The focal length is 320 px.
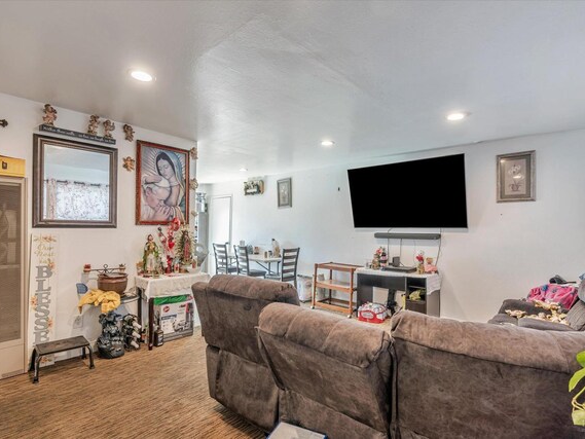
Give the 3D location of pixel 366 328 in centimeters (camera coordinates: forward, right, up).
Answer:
(128, 30, -44)

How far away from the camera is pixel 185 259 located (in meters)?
3.81

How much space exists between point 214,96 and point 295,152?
2.08 metres

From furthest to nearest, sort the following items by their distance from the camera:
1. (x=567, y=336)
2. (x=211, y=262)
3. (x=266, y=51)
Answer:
(x=211, y=262) → (x=266, y=51) → (x=567, y=336)

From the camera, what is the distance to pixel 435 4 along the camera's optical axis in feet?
4.88

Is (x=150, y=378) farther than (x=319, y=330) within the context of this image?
Yes

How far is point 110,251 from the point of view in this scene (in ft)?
10.7

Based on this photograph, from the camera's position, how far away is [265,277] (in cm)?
555

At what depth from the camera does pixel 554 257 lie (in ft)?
11.5

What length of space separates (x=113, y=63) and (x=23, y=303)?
2109mm

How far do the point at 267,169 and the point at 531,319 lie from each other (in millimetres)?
4444

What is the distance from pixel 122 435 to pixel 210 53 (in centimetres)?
240

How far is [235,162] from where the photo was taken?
17.5 ft

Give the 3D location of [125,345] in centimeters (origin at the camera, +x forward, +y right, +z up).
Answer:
(324, -172, -130)

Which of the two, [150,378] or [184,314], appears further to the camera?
[184,314]

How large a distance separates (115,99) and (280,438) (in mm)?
2802

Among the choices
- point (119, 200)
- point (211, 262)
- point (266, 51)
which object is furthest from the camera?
point (211, 262)

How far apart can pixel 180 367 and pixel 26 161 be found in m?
2.26

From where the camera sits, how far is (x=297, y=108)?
2.85 meters

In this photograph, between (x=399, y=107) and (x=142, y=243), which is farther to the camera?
(x=142, y=243)

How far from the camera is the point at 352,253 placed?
5.25m

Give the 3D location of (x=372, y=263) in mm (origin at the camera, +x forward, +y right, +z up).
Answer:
(4745, 1197, -660)

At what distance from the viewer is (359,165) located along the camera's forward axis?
16.9 feet
